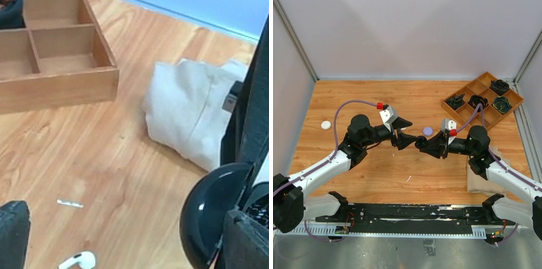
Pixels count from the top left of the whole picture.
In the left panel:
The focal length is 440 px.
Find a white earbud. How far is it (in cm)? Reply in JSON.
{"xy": [76, 261], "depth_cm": 38.9}
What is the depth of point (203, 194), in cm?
15.8
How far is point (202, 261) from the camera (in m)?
0.152
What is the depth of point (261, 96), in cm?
17.8
